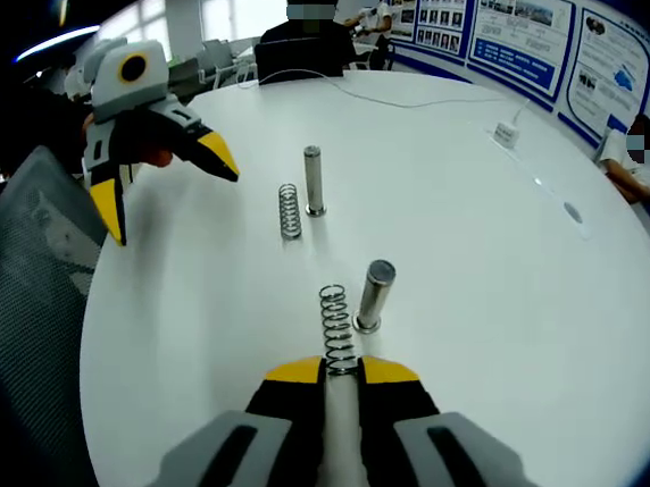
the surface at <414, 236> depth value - 6.9 inches.
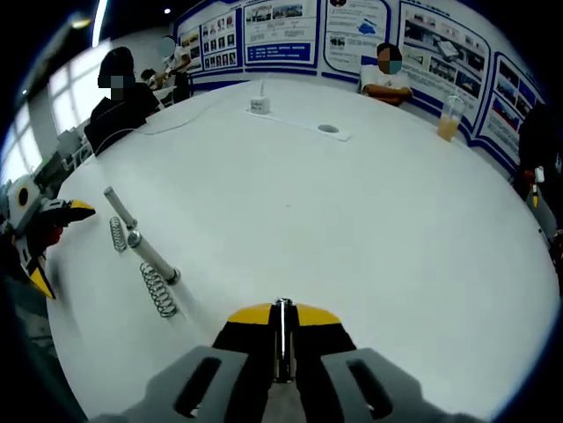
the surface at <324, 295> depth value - 5.0 inches.
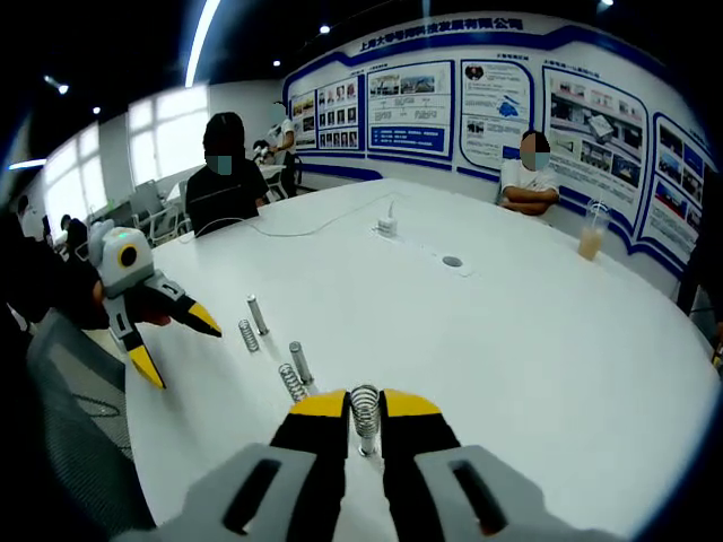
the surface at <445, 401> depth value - 8.2 inches.
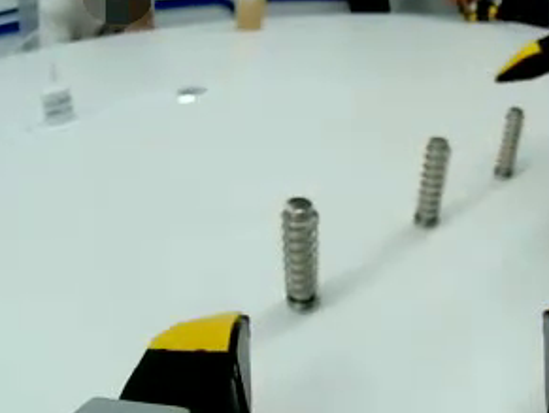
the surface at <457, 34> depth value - 36.0 inches.
